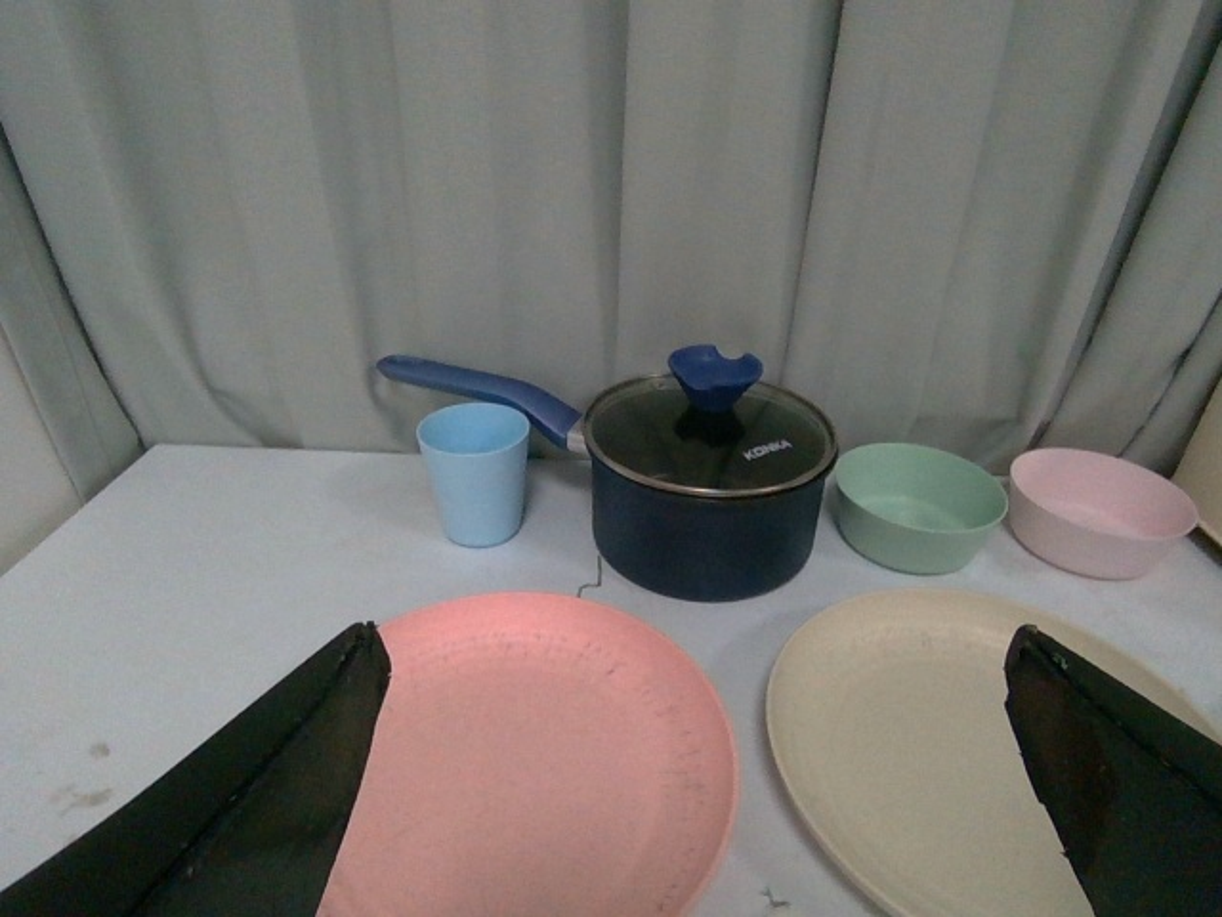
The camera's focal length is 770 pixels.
The blue cup, length end to end?
[1] 102 mm [2] 67 mm
1
What depth does the camera see the pink bowl at x=1110, y=535 at?
[1] 505 mm [2] 1062 mm [3] 240 mm [4] 114 mm
1
distance from camera to the pink plate at x=554, y=765?
[1] 717 mm [2] 387 mm
2
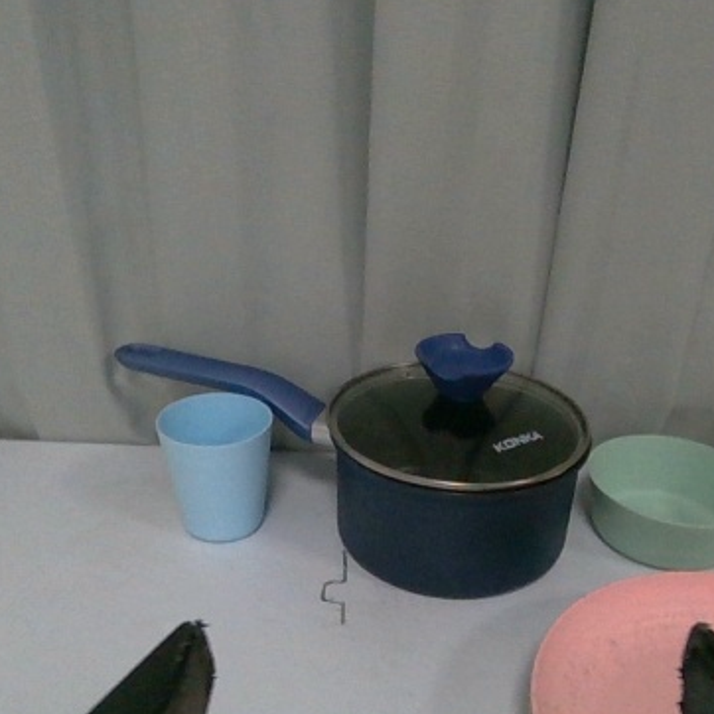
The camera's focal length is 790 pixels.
What depth does the camera see the blue cup at?
[1] 905 mm [2] 528 mm [3] 308 mm [4] 1550 mm
2
distance from camera to the green bowl?
[1] 59 mm [2] 274 mm [3] 128 mm [4] 590 mm
4
